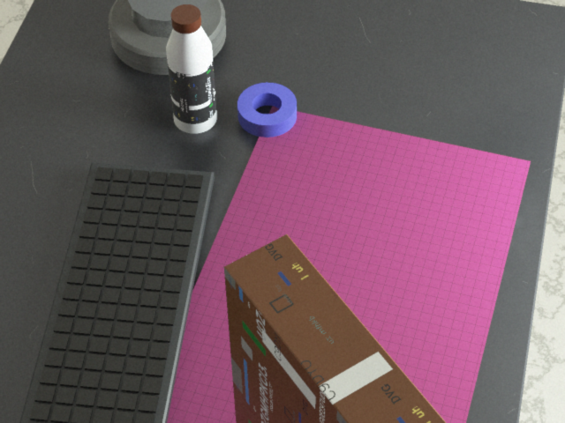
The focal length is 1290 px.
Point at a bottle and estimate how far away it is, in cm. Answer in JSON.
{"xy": [191, 71], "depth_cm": 132.8}
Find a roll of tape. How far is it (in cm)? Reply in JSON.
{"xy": [270, 121], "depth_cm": 138.2}
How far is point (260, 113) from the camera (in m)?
1.42
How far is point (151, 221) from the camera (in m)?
1.30
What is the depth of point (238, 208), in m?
1.33
